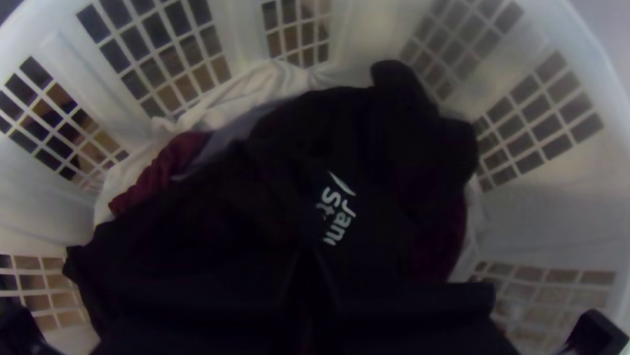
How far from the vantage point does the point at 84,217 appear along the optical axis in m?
0.217

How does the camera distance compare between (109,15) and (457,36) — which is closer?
(109,15)

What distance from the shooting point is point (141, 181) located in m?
0.212

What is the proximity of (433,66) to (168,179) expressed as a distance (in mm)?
300

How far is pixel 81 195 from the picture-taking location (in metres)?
0.217

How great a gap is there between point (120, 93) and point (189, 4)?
104 millimetres

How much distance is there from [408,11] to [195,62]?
229 mm

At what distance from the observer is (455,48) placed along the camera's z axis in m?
0.225

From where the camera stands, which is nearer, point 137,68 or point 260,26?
point 137,68

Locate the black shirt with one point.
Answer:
(385,155)

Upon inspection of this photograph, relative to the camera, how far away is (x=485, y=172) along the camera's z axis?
266 millimetres

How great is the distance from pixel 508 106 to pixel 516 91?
20 millimetres

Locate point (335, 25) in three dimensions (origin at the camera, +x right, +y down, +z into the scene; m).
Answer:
(0.026, -0.179, 0.278)

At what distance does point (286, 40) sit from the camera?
0.265 m

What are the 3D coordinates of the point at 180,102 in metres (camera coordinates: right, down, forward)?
(-0.141, -0.079, 0.245)

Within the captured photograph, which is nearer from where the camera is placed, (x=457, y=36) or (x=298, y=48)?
(x=457, y=36)

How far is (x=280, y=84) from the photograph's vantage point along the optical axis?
284 mm

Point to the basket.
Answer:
[561, 225]

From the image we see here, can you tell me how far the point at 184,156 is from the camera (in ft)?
0.731
